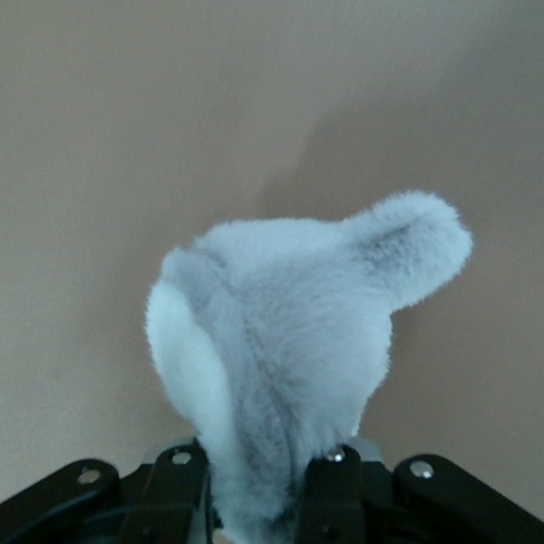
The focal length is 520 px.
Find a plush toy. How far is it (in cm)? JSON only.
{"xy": [269, 327], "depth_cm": 11.7}
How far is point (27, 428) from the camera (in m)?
0.28
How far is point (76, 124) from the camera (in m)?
0.24
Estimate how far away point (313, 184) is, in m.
0.24
